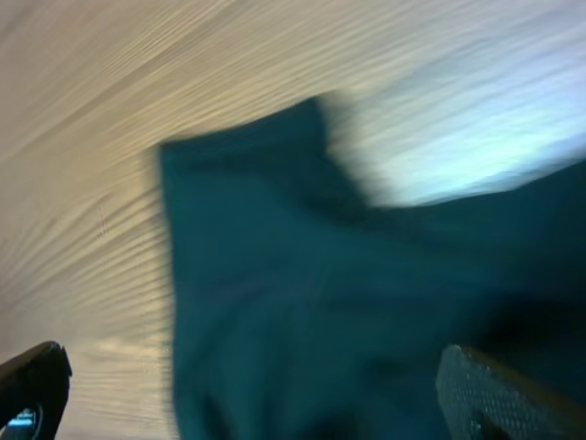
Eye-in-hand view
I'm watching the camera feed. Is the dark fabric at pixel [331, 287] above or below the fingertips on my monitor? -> above
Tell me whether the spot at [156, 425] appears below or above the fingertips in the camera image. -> below
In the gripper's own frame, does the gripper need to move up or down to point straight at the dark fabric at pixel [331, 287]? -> down
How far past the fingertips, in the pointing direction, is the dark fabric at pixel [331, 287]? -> 10.9 cm
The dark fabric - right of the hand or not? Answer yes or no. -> yes
